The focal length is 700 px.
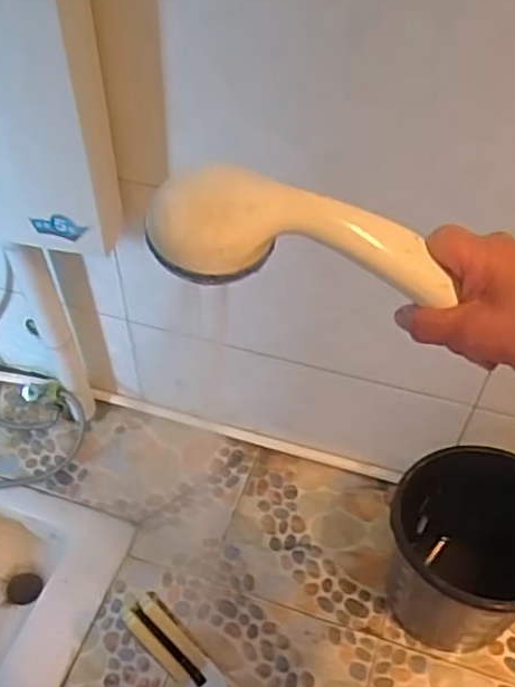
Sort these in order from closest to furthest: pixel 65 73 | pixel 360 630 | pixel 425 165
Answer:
1. pixel 425 165
2. pixel 65 73
3. pixel 360 630

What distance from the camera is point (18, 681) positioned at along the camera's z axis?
1.105 meters

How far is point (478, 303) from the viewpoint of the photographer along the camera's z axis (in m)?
0.390

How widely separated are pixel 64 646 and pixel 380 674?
534 millimetres

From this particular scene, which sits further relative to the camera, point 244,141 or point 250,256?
point 244,141

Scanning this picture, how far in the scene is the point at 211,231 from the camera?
38.6cm

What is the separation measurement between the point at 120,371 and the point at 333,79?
722 mm

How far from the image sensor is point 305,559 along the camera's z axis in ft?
4.012

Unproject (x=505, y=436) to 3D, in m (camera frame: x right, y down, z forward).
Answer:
(0.400, 0.155, 1.176)

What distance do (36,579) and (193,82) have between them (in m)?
0.976

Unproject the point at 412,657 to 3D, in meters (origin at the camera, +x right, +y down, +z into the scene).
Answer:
(0.248, 0.506, 1.108)

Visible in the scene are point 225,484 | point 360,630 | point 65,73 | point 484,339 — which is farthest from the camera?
point 225,484

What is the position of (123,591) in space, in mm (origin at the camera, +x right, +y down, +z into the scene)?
(-239, 444, 1191)

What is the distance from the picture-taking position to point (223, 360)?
126.2 cm

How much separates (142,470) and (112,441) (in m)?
0.097

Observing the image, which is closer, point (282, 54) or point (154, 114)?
point (282, 54)

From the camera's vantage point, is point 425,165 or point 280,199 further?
point 425,165

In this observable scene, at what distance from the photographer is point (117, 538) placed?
126.6 cm

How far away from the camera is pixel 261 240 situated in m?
0.385

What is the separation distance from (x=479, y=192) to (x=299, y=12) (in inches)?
11.17

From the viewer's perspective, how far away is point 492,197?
852 mm

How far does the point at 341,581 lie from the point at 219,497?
0.275 metres

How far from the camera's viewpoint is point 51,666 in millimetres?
1115
